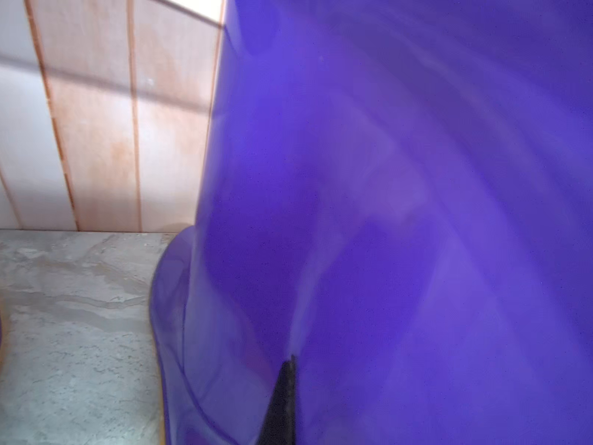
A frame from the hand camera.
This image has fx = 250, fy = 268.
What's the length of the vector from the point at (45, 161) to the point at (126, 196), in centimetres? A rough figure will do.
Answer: 7 cm
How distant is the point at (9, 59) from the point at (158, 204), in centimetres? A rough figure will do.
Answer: 17 cm
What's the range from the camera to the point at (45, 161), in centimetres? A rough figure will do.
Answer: 25 cm
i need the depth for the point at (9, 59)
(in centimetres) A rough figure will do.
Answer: 20 cm
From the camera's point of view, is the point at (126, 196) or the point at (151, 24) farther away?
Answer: The point at (126, 196)
